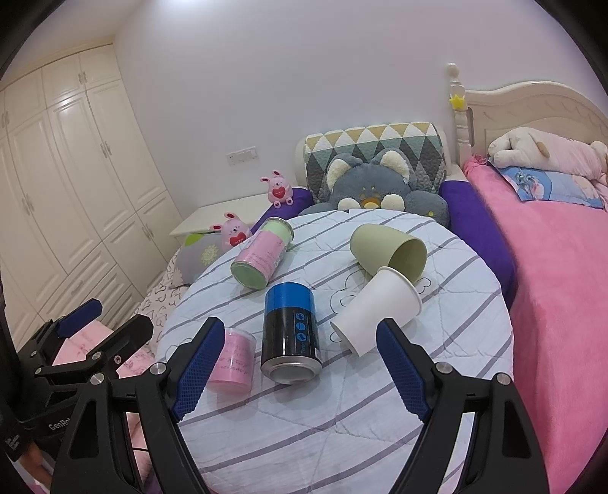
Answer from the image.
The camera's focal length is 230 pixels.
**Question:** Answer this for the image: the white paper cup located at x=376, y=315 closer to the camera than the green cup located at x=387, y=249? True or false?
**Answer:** True

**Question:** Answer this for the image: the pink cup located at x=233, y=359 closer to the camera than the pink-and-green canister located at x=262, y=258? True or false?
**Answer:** True

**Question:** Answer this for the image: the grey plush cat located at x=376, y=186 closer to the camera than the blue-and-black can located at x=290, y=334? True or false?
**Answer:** False

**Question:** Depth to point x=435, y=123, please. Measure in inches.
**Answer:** Depth: 34.5in.

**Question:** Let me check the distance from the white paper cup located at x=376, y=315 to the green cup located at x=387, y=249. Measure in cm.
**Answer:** I'd say 9.3cm.

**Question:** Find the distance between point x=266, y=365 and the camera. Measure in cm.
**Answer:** It's 22.3cm away.

